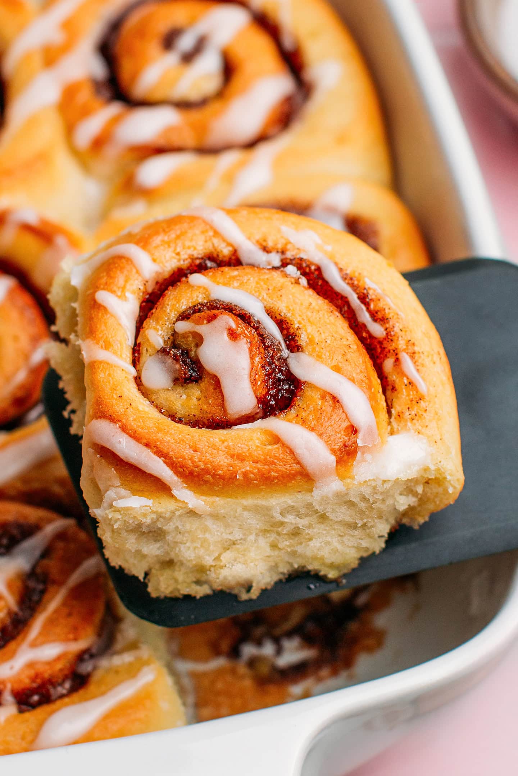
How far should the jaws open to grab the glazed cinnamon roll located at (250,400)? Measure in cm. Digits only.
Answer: 9.3
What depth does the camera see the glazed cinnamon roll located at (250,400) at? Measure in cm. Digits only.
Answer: 23.3
